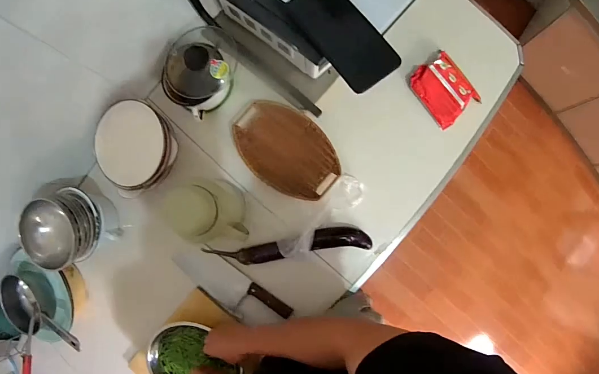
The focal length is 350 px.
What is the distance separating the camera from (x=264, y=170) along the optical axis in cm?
77.0

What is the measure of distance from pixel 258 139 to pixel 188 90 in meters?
0.22

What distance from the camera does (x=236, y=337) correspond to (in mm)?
579

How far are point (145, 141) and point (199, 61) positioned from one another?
52.4cm

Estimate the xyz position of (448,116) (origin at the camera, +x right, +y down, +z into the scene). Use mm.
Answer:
(350, -161, 751)

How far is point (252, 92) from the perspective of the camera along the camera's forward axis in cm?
78.7

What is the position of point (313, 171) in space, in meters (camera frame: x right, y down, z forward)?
(0.032, -0.033, 0.770)

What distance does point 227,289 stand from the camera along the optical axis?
2.519 ft

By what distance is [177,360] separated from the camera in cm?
72.8

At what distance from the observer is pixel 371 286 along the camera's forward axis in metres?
1.49

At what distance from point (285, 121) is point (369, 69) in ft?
1.18

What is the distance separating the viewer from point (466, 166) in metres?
1.47

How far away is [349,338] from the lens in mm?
392

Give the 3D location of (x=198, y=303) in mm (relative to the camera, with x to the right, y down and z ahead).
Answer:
(-237, 283, 776)

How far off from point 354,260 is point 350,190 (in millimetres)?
159

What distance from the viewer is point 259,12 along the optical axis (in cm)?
45.0

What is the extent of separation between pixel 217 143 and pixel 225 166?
0.06 meters
